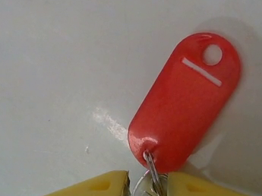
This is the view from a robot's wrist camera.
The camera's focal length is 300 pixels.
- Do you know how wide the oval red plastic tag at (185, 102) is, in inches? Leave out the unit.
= 0.9
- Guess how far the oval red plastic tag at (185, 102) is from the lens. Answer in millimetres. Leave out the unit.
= 93
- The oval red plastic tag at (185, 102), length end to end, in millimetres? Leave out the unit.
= 44
